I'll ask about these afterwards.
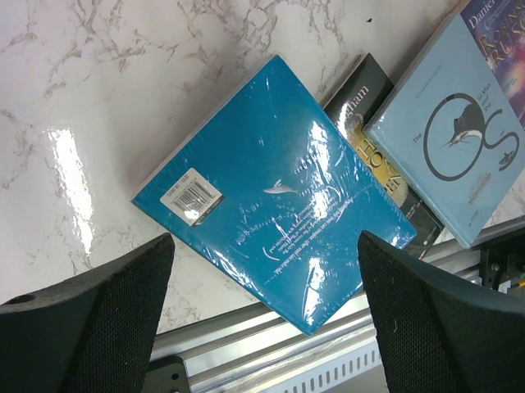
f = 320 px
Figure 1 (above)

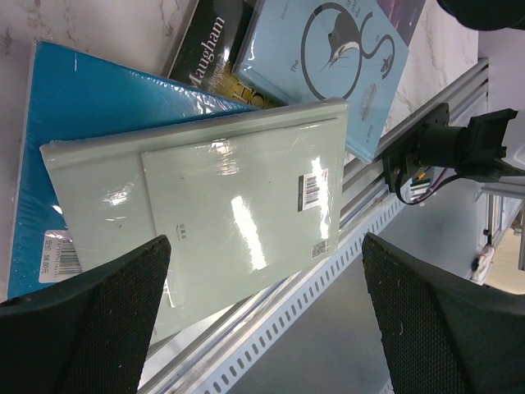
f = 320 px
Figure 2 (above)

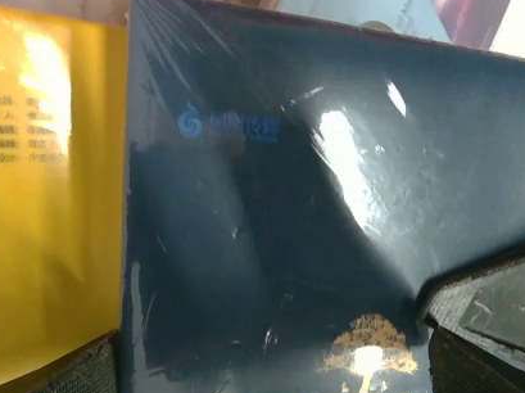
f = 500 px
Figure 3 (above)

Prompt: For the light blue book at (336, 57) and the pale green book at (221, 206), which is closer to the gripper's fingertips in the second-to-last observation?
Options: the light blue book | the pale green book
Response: the pale green book

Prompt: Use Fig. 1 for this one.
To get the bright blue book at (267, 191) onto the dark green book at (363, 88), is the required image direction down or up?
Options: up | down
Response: up

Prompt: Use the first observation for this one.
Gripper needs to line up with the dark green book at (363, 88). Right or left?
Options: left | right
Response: right

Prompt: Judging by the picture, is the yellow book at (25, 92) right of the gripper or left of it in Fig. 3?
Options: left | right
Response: left

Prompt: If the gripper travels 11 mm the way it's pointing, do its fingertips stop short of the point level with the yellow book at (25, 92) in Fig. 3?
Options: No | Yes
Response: Yes

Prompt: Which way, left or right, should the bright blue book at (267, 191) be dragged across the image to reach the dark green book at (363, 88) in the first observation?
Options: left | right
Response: right

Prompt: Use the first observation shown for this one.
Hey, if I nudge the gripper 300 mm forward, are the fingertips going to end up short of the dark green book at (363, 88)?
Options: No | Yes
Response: No

